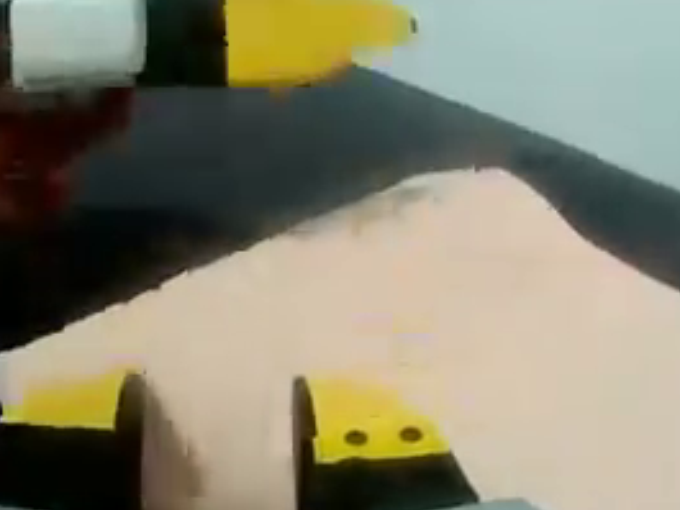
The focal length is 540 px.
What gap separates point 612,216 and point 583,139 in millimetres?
187

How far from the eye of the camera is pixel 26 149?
0.475 feet

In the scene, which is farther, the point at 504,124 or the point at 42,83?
the point at 504,124

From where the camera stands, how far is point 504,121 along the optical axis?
553 millimetres

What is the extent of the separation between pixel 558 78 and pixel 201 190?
40.3cm

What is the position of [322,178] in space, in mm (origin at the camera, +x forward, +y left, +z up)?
(347, 12, 50)

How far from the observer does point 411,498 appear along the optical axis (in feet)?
0.25

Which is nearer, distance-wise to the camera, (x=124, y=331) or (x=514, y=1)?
(x=124, y=331)

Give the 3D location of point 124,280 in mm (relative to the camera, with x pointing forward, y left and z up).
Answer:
(215, 89, -13)

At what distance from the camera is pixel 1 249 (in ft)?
0.70

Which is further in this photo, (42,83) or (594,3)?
(594,3)

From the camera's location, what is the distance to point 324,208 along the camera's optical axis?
1.013 feet

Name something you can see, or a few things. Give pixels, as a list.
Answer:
- peach towel (488, 334)

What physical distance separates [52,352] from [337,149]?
1.008 feet

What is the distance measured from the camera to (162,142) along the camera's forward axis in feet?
1.19

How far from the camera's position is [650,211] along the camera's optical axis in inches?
14.92

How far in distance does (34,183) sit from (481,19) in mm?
537

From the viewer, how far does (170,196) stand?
293 mm
